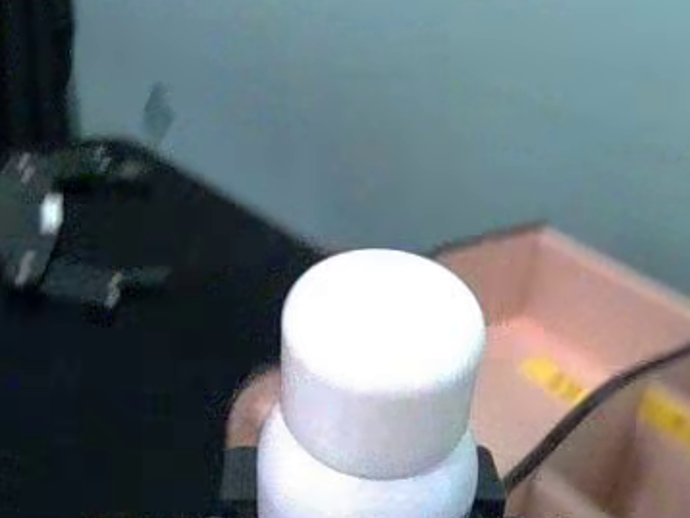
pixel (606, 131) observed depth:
44.6 cm
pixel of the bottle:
(380, 411)
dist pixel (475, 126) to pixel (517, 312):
15.0 cm
